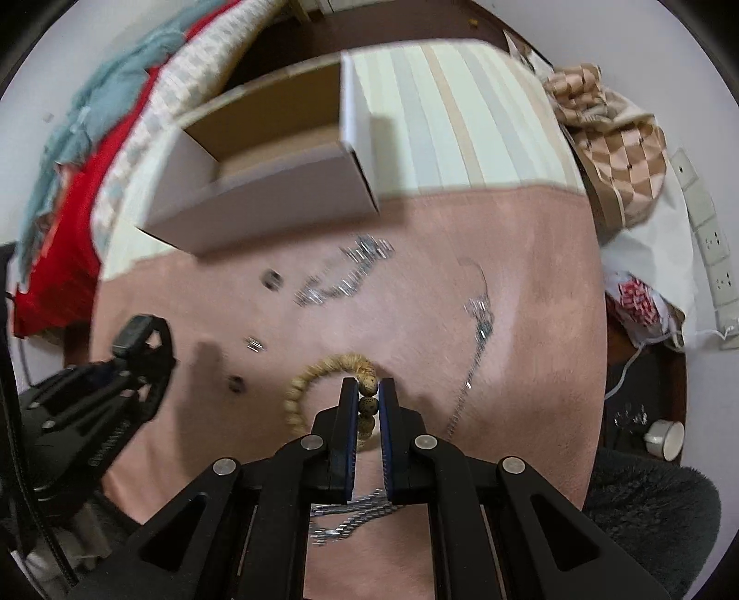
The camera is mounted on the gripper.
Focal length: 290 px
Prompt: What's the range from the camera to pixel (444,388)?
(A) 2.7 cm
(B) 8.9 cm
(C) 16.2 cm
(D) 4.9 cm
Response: C

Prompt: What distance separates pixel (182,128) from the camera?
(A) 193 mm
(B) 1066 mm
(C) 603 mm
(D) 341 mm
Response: A

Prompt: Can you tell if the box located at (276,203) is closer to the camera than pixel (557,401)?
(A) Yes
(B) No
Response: B

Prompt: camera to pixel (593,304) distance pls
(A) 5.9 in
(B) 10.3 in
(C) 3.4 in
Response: A

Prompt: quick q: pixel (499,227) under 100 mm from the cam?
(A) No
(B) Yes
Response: A

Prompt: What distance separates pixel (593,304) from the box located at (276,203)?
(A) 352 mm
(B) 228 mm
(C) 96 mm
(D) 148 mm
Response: B

